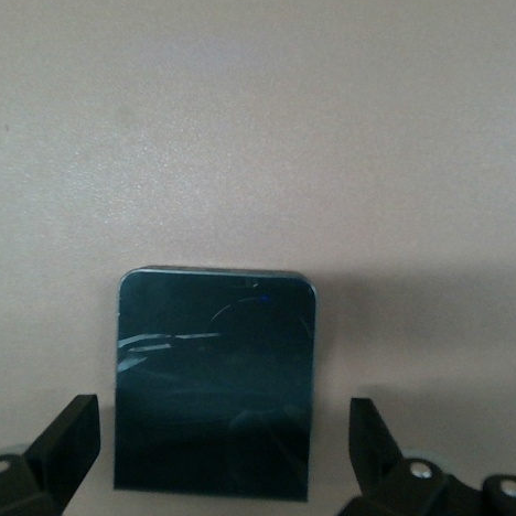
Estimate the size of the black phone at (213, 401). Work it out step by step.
Actual size ~ 8.3 cm
Edges: (210, 495), (218, 270)
Apparent size = sqrt((218 - 210)**2 + (495 - 270)**2) = 225 px
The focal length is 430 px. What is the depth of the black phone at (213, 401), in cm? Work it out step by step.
Distance = focal length * actual size / apparent size = 430 * 8.3 / 225 = 15.9 cm
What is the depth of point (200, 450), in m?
0.156
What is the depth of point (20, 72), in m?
0.172
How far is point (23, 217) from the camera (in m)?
0.173
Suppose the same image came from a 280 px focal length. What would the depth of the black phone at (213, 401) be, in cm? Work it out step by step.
Distance = focal length * actual size / apparent size = 280 * 8.3 / 225 = 10.3 cm
